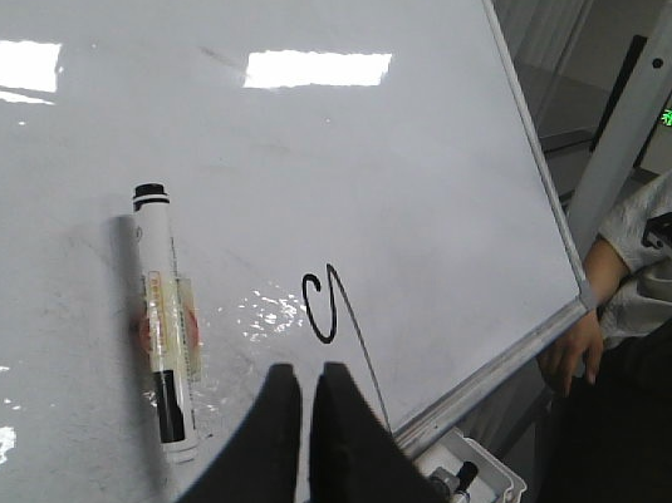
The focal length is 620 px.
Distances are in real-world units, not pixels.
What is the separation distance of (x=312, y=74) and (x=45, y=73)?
7.19 inches

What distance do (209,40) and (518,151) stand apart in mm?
386

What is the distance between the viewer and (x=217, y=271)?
0.313 meters

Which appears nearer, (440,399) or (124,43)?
(124,43)

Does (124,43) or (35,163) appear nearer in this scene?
(35,163)

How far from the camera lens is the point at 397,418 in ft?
1.298

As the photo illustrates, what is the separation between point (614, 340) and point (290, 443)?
3.942 feet

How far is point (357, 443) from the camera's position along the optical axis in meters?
0.085

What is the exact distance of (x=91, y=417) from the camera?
24.9 cm

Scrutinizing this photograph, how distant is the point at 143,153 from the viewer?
293 mm

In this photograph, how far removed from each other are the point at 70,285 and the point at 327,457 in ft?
0.639

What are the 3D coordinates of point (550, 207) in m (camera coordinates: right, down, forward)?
(0.225, -0.047, 0.662)

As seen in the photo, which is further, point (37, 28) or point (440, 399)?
point (440, 399)

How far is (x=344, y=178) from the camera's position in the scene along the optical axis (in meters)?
0.408

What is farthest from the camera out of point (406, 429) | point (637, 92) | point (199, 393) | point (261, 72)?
point (637, 92)

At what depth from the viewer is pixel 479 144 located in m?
0.564

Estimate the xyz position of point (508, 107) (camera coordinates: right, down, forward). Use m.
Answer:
(0.173, -0.146, 0.631)

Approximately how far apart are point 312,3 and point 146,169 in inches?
7.67

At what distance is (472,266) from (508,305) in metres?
0.060

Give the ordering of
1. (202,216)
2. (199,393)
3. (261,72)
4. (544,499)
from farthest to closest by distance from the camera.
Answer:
(544,499) > (261,72) > (202,216) > (199,393)

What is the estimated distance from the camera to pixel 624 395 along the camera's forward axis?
104.5cm

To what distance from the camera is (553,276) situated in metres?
0.629

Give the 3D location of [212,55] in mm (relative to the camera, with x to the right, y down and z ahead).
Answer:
(-68, -109, 340)
